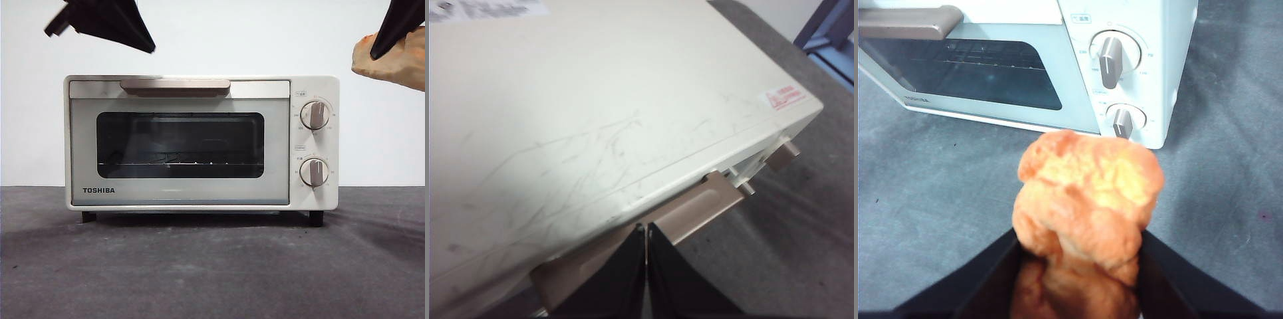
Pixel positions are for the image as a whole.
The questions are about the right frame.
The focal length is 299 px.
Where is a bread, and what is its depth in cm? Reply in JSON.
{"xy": [1087, 192], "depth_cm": 9.3}
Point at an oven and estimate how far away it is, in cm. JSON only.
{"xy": [1123, 74], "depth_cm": 22.3}
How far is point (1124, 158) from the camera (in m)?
0.095
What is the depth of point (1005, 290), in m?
0.095
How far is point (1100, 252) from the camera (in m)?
0.085
